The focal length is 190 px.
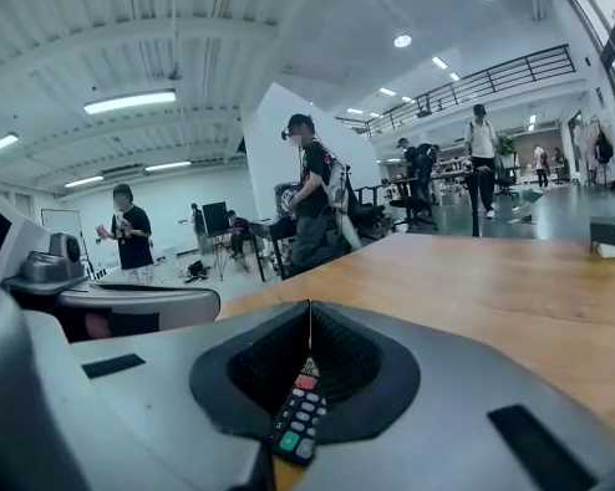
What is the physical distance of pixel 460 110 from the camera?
351.8 centimetres

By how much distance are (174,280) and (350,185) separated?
3.56 meters

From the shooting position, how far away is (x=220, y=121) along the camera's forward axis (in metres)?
2.77

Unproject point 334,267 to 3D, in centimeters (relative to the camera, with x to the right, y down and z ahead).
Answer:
(10.1, 8.6, 71.5)

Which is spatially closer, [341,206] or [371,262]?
[371,262]

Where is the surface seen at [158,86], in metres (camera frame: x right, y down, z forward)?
(-2.027, -2.003, 1.549)

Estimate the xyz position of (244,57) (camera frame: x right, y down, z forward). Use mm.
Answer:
(-801, -2240, 1538)

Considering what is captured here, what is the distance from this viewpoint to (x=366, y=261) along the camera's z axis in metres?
0.70

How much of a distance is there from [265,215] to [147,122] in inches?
103.54

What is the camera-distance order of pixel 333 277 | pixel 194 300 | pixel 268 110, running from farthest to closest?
pixel 268 110
pixel 333 277
pixel 194 300

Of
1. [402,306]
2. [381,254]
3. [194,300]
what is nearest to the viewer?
[194,300]

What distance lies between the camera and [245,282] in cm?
275.0

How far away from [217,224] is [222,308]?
272.9 cm

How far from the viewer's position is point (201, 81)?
1.76 metres

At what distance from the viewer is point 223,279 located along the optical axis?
303.6 cm

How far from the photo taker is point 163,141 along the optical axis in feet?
10.63

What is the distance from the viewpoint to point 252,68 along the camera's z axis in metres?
1.77

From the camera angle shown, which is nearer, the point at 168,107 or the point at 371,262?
the point at 371,262

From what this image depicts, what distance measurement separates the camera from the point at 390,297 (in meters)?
0.45

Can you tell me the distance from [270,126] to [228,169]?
2579 millimetres

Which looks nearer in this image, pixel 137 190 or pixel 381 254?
pixel 381 254

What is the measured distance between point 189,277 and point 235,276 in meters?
1.04

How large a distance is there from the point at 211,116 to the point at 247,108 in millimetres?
719
